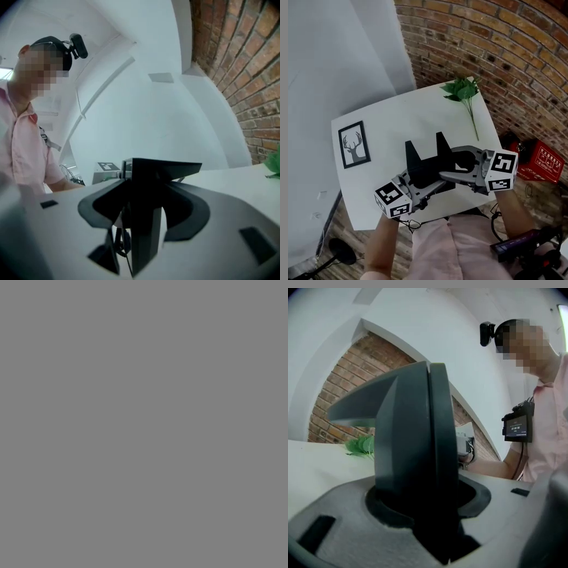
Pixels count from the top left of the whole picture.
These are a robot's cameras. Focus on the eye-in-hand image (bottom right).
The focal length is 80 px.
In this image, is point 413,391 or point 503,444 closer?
point 413,391

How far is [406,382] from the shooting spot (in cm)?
7.0

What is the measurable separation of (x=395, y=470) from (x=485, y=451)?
6.633ft

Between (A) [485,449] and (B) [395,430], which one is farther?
(A) [485,449]

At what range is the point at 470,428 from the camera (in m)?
0.198

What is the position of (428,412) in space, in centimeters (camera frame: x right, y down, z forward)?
(0.0, -1.2, 6.3)

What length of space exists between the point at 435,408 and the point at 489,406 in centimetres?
123.9

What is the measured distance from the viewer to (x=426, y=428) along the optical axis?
61 millimetres

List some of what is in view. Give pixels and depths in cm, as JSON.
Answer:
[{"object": "telephone", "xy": [413, 452], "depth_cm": 5.8}]

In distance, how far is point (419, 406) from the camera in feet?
0.209

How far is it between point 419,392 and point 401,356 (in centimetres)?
68.3

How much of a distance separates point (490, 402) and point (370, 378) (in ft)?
4.420

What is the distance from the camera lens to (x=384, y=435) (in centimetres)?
6.3

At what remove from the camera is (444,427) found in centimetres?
6.2

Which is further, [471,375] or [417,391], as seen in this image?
[471,375]

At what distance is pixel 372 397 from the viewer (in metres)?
0.073

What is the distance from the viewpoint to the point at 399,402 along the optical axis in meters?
0.066

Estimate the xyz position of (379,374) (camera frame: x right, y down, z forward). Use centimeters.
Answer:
(-32.8, -36.1, 44.3)
